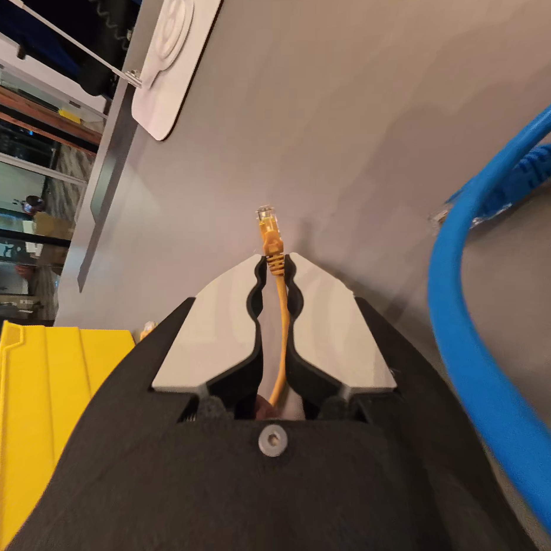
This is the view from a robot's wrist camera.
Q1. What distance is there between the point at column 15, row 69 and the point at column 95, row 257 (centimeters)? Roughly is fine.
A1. I get 371 centimeters.

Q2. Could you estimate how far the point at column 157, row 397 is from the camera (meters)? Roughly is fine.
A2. Approximately 0.06 meters.

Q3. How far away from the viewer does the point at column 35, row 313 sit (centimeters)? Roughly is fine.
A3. Depth: 436 centimeters.

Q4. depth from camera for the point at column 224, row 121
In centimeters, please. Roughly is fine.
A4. Looks like 21 centimeters.

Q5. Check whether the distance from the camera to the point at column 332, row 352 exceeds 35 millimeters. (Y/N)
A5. Y

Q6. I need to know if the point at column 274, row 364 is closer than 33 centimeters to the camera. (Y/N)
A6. Y

